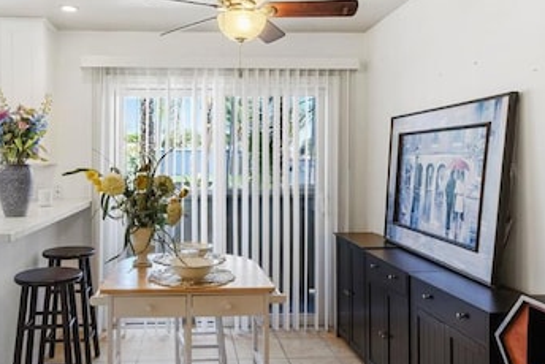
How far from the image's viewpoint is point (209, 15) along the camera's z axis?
3.61 metres

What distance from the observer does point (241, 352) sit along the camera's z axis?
3.62 metres

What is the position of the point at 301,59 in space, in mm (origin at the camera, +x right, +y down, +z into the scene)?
(211, -1021, 4130)

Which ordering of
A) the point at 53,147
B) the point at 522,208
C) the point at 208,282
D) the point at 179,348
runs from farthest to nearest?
the point at 53,147 > the point at 179,348 > the point at 522,208 > the point at 208,282

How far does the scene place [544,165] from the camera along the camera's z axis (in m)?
2.37

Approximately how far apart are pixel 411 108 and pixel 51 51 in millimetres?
2831

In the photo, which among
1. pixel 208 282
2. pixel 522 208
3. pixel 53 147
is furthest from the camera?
pixel 53 147

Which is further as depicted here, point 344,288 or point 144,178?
point 344,288

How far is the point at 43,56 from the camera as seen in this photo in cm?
352

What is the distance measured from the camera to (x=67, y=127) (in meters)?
3.80

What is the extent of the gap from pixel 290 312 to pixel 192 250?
204cm

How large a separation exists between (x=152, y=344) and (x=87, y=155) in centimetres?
168

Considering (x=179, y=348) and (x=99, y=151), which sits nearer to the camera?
(x=179, y=348)

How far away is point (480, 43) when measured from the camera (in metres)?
2.84

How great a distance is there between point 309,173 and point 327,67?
2.96 feet

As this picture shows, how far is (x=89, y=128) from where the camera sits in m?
3.82

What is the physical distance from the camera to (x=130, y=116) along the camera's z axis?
390 centimetres

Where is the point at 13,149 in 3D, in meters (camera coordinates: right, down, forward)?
(-1.54, -0.20, 2.58)

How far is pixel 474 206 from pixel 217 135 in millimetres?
2077

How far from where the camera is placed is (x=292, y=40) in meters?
4.27

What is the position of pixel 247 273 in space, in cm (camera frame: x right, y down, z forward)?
(-13, 45, 231)

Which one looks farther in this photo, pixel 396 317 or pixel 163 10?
pixel 163 10

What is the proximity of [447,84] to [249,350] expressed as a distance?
2.34 metres
